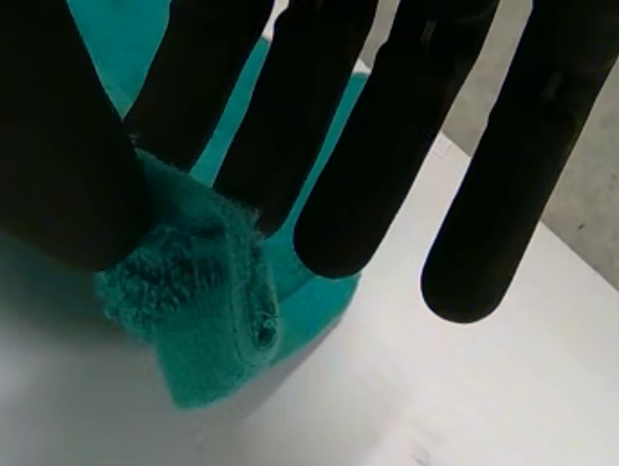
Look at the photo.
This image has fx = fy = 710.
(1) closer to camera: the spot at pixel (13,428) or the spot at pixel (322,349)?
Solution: The spot at pixel (13,428).
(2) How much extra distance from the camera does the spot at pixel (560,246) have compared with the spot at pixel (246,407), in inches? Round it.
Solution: 14in.
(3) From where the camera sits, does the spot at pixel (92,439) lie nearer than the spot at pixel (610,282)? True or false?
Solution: True.
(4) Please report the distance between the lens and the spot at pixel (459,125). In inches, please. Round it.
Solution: 24in.
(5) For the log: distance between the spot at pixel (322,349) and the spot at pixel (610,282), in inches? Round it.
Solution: 16in.
